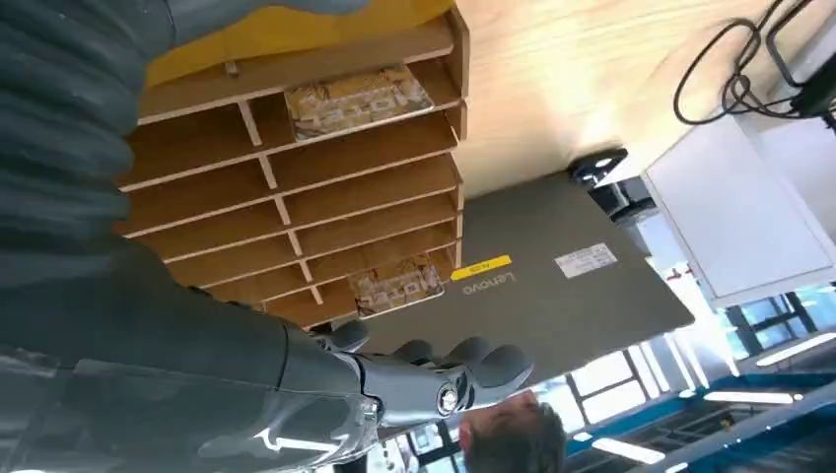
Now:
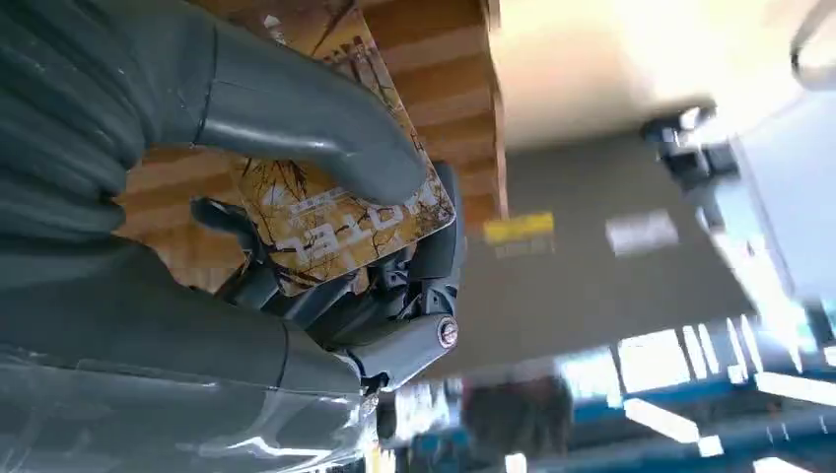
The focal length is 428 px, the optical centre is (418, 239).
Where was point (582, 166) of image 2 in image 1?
[525, 206]
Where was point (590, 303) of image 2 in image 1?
[553, 324]
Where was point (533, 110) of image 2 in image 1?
[480, 162]
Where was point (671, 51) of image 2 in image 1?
[585, 107]
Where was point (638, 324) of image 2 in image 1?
[597, 337]
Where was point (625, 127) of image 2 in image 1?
[556, 170]
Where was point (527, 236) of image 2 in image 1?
[489, 272]
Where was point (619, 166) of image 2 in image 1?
[557, 203]
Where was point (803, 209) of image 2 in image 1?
[707, 224]
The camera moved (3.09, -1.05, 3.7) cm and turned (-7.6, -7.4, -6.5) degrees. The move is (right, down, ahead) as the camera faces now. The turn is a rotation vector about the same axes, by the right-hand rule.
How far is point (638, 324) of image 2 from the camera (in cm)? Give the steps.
Same point in image 1: (597, 337)
Lens distortion: small
Without the rotation = (597, 337) rotated by (7.6, 7.4, 6.5) degrees = (651, 306)
Shift in y = 306 - 324 = -18 px
Pixels from centre = 306 - 239 = 67 px
Depth = (focal length * move down - pixels from centre * move ahead) / shift = (428 * (-1.05) - 67 * 3.7) / (-18) = (-449.4 - 247.9) / (-18) = -697.3 / (-18) = 38.7 cm
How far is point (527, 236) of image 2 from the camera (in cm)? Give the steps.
Same point in image 1: (489, 272)
Lens distortion: small
Without the rotation = (489, 272) rotated by (7.6, 7.4, 6.5) degrees = (546, 227)
Shift in x = 546 - 527 = 19 px
Pixels from centre = 546 - 418 = 128 px
Depth = (focal length * move right - pixels from centre * move ahead) / shift = (428 * 3.09 - 128 * 3.7) / 19 = (1322.52 - 473.6) / 19 = 848.92 / 19 = 44.7 cm
